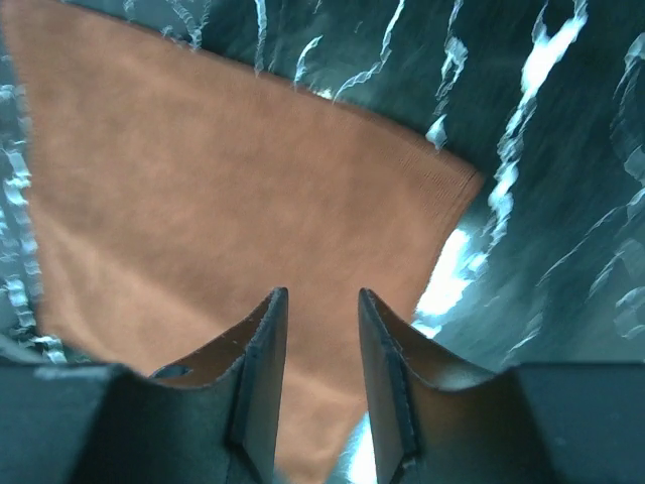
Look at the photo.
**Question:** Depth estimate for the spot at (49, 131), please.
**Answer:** It's about 285 mm away.

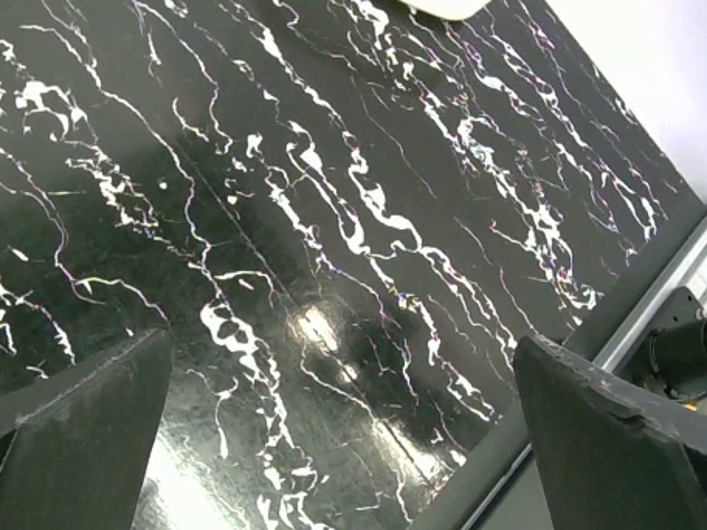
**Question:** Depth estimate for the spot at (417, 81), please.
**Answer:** It's about 572 mm away.

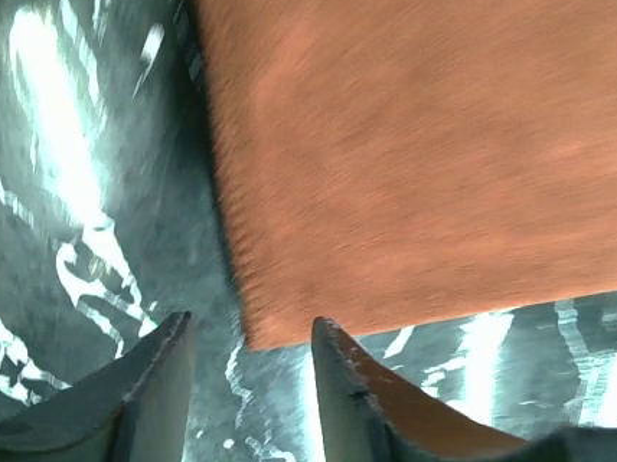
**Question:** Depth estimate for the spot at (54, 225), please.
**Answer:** It's about 189 mm away.

